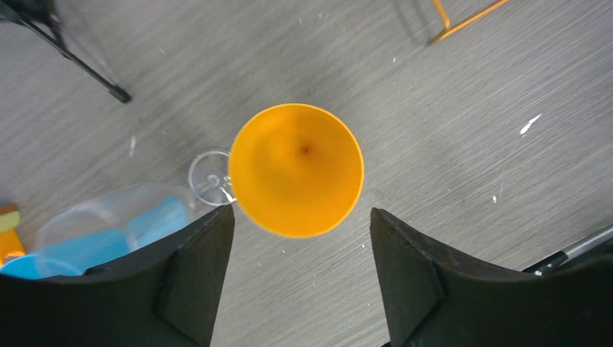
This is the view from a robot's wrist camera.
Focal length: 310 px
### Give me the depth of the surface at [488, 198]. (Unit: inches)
approx. 14.0 inches

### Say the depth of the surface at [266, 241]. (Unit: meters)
approx. 0.374 meters

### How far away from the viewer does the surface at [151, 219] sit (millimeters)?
approx. 367 millimeters

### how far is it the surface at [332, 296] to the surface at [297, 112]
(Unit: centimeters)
approx. 27.0 centimeters

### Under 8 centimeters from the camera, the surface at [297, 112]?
no

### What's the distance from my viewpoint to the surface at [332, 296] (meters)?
approx. 0.384 meters

